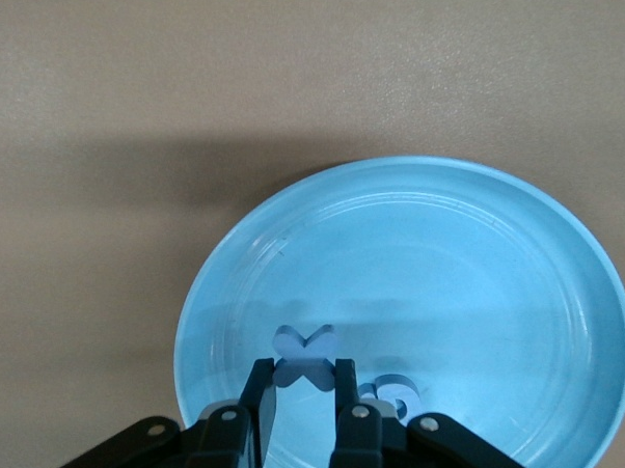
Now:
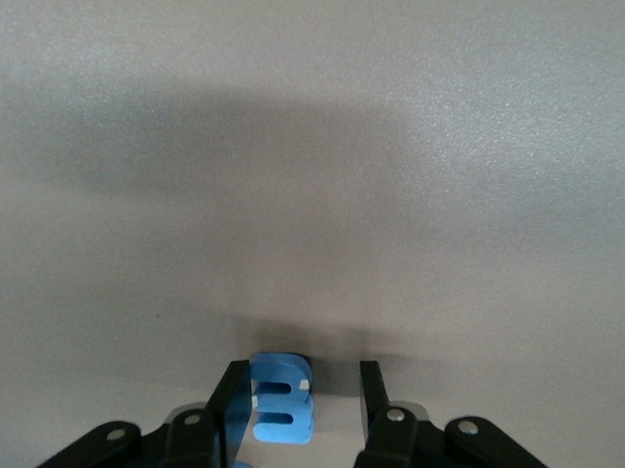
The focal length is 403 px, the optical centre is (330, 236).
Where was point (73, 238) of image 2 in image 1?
out of view
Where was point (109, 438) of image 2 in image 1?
on the gripper
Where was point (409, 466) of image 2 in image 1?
on the gripper
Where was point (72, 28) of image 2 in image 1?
out of view
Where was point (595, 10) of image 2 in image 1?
out of view
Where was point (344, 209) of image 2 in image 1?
out of view
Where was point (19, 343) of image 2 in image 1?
out of view
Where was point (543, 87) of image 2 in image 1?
out of view
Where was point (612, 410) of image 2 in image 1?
[54, 214]
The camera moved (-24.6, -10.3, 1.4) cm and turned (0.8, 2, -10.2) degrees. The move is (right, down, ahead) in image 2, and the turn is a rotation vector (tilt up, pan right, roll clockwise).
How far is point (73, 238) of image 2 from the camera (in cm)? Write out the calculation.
Match in image 1: out of view, so can't triangulate
Depth ≈ 15.3 cm
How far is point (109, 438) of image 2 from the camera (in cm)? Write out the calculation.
Match in image 1: it moves with the camera, so can't triangulate
Depth ≈ 10.4 cm
